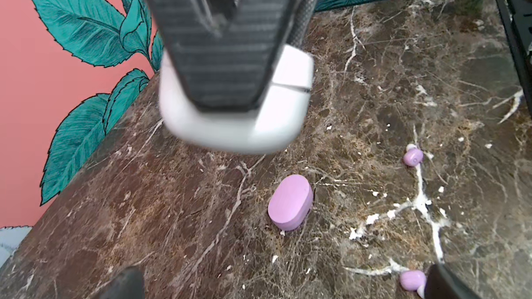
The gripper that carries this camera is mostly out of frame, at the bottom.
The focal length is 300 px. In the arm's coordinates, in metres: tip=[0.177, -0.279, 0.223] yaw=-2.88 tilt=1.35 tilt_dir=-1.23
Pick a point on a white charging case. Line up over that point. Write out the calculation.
White charging case: at (233, 121)
Spot straight below the gripper: below the image
Gap right in the image ≈ 0.012 m
Gap up in the image ≈ 0.007 m
Image right, in the arm's axes = (cos(yaw), sin(yaw)) = (cos(-2.88), sin(-2.88)) = (-0.966, -0.259)
Image up, in the arm's axes = (-sin(yaw), cos(yaw)) = (0.259, -0.966)
Move = gap right * image right + gap up * image up = 0.012 * (-0.966, -0.259) + 0.007 * (0.259, -0.966) = (-0.010, -0.010) m
Goal = tip + move = (0.177, -0.279) + (-0.010, -0.010) = (0.167, -0.289) m
Distance to move = sqrt((-0.010)^2 + (-0.010)^2) = 0.014 m
Already lined up (within 0.02 m)? 0.014 < 0.02, so yes
